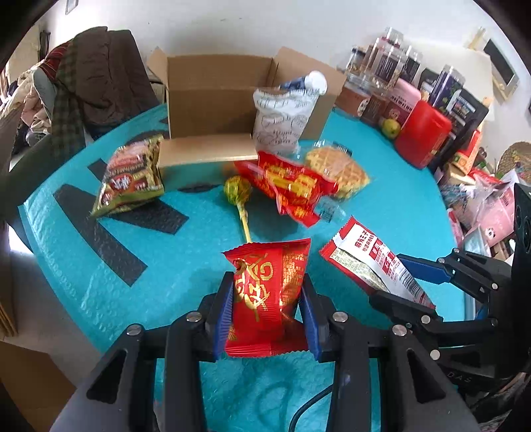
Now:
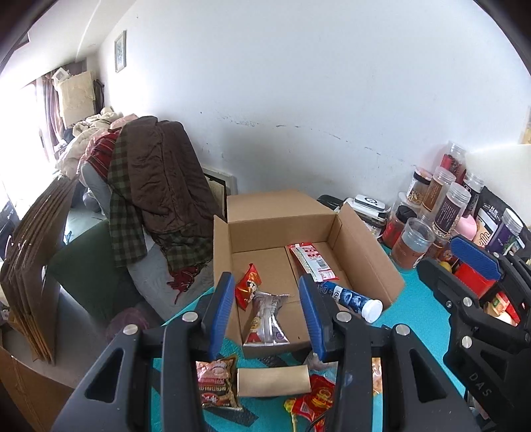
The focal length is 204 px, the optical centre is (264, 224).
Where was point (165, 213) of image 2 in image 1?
[106, 106]
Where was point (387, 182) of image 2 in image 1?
[327, 59]
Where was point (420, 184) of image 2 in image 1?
[358, 57]
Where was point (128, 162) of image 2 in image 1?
[77, 59]
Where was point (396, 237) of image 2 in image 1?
hidden
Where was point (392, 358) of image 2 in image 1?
on the gripper
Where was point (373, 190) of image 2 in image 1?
hidden
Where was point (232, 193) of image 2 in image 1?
hidden
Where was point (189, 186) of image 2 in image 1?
[131, 84]
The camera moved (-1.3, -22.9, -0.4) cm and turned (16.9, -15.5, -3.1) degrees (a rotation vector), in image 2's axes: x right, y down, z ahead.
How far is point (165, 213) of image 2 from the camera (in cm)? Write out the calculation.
Match in image 1: (106, 106)
Lens distortion: too large to triangulate
Estimated depth ≈ 70.1 cm
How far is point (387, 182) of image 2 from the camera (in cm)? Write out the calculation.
Match in image 1: (327, 59)
Lens distortion: too large to triangulate
Estimated depth ≈ 51.0 cm
